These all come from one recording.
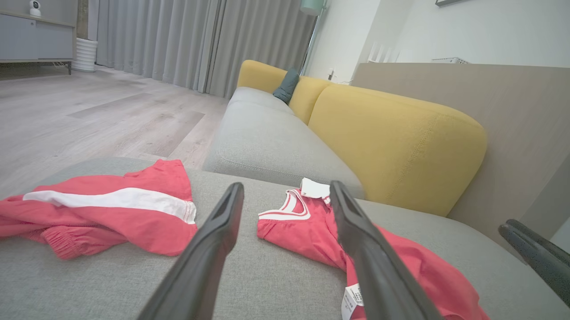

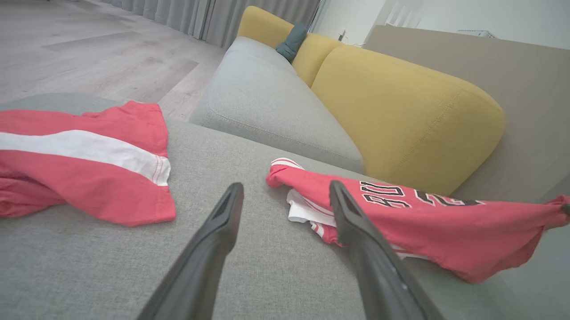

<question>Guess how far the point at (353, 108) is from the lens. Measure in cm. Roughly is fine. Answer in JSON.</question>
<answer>{"value_cm": 96}</answer>
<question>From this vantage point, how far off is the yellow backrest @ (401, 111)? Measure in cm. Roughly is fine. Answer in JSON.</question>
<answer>{"value_cm": 70}</answer>
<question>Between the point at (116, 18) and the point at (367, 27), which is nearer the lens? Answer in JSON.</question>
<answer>{"value": "point at (367, 27)"}</answer>
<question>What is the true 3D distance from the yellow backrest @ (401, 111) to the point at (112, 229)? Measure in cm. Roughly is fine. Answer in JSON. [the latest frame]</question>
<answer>{"value_cm": 78}</answer>
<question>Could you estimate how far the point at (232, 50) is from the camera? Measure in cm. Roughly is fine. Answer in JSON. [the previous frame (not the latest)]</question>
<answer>{"value_cm": 330}</answer>
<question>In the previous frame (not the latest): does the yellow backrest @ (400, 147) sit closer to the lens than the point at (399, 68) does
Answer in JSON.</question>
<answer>{"value": true}</answer>
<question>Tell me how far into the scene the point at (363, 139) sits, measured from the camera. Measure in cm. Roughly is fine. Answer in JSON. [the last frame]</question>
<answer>{"value_cm": 84}</answer>
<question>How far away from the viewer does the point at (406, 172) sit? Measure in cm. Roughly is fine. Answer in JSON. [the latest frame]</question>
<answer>{"value_cm": 68}</answer>
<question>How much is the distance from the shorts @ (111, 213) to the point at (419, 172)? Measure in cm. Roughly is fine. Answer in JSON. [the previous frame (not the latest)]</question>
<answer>{"value_cm": 78}</answer>
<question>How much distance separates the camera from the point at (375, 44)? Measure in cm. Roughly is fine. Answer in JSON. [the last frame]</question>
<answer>{"value_cm": 154}</answer>
